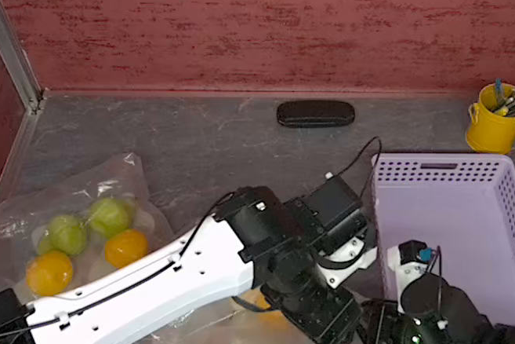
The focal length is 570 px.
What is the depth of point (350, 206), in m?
0.573
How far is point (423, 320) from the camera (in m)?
0.605
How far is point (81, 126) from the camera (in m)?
1.186
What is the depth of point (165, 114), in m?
1.199
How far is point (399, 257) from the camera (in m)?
0.746
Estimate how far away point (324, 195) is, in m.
0.584
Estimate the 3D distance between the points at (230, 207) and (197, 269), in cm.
6.7
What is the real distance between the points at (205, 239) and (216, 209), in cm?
3.3
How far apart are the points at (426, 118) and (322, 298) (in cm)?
66.7
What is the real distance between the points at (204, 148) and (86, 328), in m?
0.720
